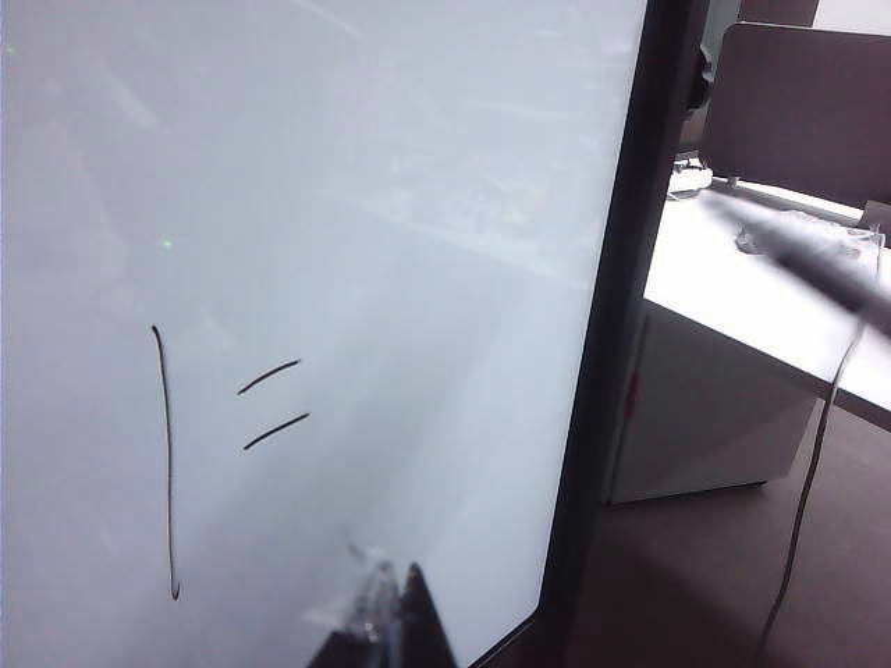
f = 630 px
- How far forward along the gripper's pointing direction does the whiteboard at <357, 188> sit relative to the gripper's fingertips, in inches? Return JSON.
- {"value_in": 7.1}
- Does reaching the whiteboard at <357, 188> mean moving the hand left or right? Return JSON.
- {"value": "left"}
